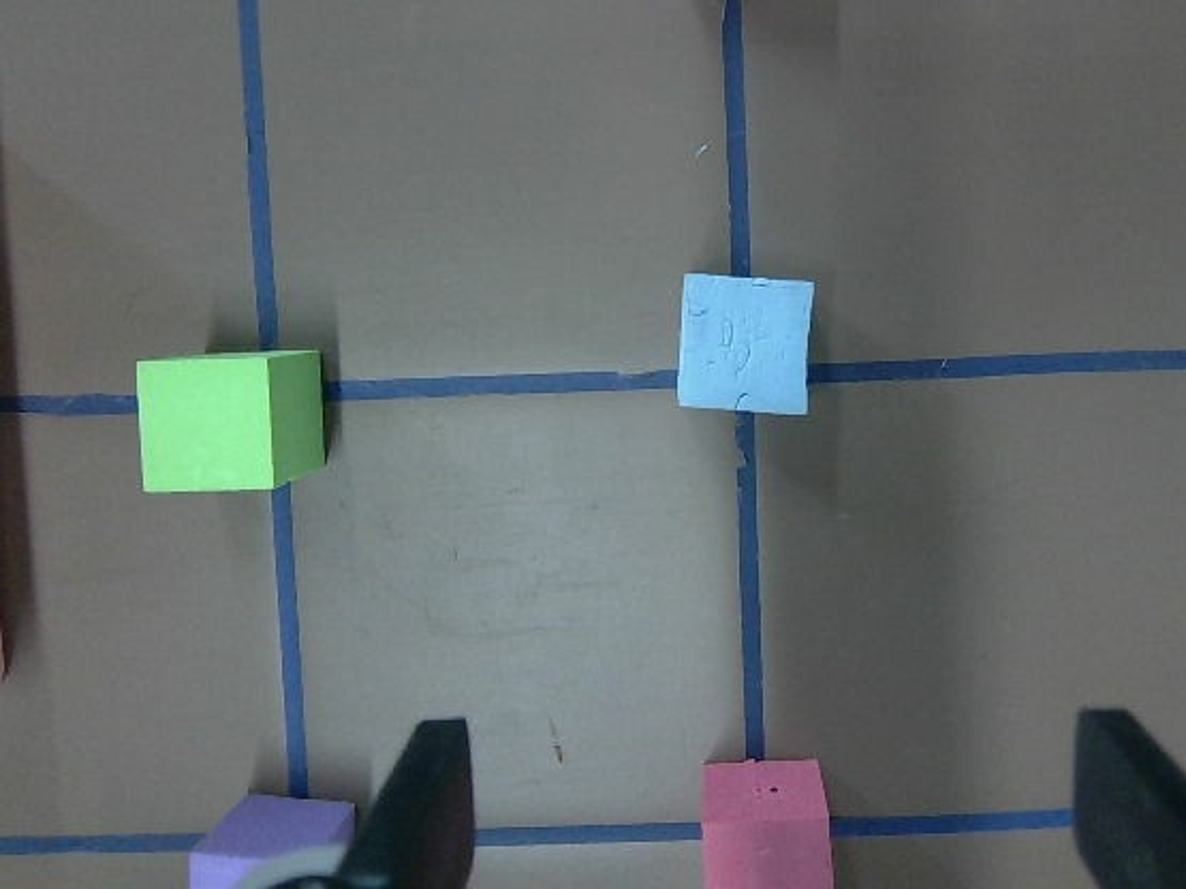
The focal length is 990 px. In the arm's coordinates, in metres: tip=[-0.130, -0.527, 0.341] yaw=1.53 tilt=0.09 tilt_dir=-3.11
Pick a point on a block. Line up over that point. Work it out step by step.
Block: at (225, 419)
Spot straight below the gripper: (724, 475)
Gap right in the image ≈ -0.231 m
Gap up in the image ≈ 0.036 m
Image right, in the arm's axes = (cos(yaw), sin(yaw)) = (cos(1.53), sin(1.53)) = (0.041, 0.999)
Image up, in the arm's axes = (-sin(yaw), cos(yaw)) = (-0.999, 0.041)
Move = gap right · image right + gap up · image up = -0.231 · (0.041, 0.999) + 0.036 · (-0.999, 0.041) = (-0.045, -0.229) m
New position = tip + move = (-0.130, -0.527) + (-0.045, -0.229) = (-0.175, -0.756) m
Length of the move = √((-0.045)² + (-0.229)²) = 0.233 m
Already lined up (within 0.02 m)? 0.233 ≥ 0.02, so no
